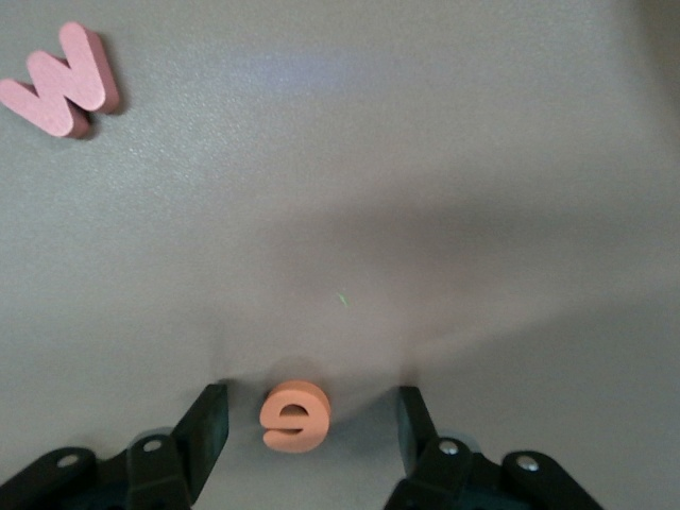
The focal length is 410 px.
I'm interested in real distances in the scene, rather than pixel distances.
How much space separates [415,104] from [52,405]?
17.5 cm

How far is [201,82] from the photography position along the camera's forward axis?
0.437ft

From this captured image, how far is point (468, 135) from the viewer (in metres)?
0.133

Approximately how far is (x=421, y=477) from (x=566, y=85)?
12.3 centimetres

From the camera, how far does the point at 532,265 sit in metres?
0.141

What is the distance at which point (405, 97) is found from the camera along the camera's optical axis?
13.2 centimetres

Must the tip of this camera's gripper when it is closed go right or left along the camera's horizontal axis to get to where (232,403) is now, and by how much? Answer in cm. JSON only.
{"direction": "left", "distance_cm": 3.1}

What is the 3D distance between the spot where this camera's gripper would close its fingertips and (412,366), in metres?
0.044

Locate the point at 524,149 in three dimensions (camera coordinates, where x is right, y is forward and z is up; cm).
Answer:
(5.9, 13.3, 3.5)

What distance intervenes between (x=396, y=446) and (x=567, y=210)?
0.106 m

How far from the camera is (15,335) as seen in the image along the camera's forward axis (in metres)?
0.153

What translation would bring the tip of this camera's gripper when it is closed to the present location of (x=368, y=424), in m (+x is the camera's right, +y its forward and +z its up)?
(0.020, -0.009, -0.004)

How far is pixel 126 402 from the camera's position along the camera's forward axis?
0.515ft

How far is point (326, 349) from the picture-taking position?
15.0cm

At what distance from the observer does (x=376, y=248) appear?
142mm

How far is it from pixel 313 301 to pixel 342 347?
2.0 cm

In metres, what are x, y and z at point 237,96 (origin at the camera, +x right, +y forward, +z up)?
(-0.034, 0.134, 0.052)

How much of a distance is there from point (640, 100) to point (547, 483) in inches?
4.64

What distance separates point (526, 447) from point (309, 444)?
82mm

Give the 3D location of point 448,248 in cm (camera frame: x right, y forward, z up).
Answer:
(3.6, 14.1, 0.3)

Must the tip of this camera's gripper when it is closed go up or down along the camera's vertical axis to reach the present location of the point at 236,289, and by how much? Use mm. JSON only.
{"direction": "up", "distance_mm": 48}

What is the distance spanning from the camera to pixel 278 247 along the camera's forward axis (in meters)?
0.143
